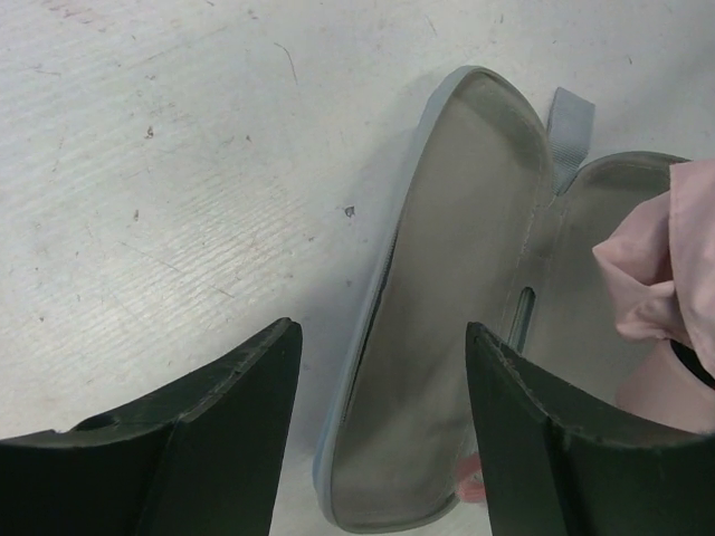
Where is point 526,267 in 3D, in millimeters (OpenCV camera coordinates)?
(78, 0, 218)

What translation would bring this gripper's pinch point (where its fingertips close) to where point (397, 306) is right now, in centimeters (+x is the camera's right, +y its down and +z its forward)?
(1.0, -0.2, 5.6)

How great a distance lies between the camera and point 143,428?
0.072 m

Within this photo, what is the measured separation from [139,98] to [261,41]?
56 mm

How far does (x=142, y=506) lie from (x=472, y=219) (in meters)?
0.176

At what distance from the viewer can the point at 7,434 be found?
190mm

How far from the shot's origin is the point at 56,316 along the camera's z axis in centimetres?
19.4

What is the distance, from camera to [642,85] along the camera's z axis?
0.237 metres

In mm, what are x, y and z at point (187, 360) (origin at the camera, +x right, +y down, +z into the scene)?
(-68, 37, 200)

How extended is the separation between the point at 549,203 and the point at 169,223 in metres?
0.167

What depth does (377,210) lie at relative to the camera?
21.4 centimetres

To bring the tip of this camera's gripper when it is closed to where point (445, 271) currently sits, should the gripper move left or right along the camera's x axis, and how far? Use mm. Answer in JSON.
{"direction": "right", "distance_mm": 32}

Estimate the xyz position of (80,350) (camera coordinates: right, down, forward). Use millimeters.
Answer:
(-107, 32, 195)

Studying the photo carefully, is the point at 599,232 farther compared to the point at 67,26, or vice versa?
the point at 599,232

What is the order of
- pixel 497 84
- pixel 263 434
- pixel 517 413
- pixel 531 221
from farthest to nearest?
pixel 531 221 → pixel 497 84 → pixel 263 434 → pixel 517 413

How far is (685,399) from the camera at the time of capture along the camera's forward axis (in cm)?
10.7

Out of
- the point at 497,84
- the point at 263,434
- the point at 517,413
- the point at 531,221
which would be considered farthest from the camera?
the point at 531,221

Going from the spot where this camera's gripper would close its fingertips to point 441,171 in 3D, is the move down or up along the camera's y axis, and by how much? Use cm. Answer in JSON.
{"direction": "up", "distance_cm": 6.0}

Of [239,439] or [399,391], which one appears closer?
[239,439]

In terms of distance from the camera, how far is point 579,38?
9.16 inches

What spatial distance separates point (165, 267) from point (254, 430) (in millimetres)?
114

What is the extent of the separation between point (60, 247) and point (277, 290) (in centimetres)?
8.4

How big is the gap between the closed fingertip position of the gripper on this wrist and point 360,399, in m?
0.066

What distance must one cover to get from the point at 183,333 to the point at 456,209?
12.5cm

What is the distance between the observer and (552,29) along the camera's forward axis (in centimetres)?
23.1

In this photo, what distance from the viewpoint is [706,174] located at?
0.109m

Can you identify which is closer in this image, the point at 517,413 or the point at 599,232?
the point at 517,413
